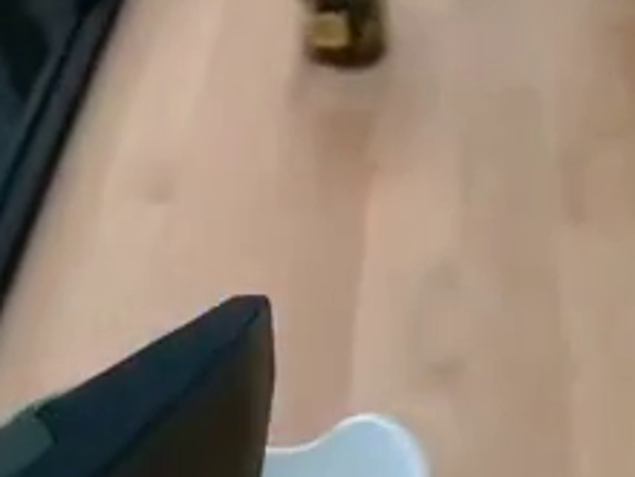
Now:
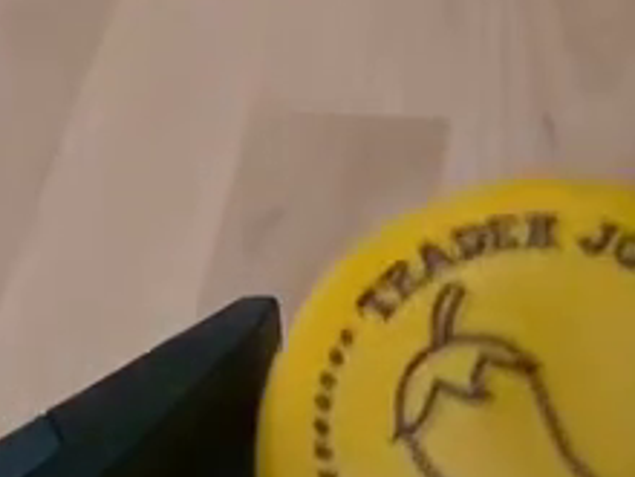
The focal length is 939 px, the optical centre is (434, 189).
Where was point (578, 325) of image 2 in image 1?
out of view
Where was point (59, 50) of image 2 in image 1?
[537, 283]
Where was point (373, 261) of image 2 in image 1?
out of view
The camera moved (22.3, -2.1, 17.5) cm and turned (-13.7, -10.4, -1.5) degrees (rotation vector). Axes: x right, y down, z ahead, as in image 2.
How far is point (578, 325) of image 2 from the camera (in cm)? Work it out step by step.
Match in image 1: out of view, so can't triangulate
Estimated depth ≈ 7.5 cm
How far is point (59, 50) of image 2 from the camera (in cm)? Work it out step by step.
Match in image 1: (537, 283)
Lens distortion: small
Corrected for the turn = (537, 283) rotated by (13.7, 10.4, 1.5) degrees = (717, 61)
Parallax in x = 717 − 59 = 658 px
Pixels from centre = 717 − 434 = 283 px
Depth = (focal length × move right − pixels from centre × move ahead) / parallax = (939 × 22.3 − 283 × 17.5) / 658 = (20939.7 − 4952.5) / 658 = 15987.2 / 658 = 24.3 cm
